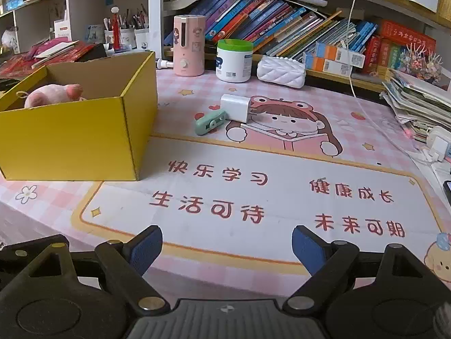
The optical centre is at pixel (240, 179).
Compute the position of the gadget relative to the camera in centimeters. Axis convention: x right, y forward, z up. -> (-2.6, 42.3, 7.9)
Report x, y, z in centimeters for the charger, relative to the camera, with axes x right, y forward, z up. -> (1.9, 45.0, 11.1)
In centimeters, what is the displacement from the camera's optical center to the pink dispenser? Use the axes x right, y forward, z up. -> (-9.7, 59.7, 32.1)
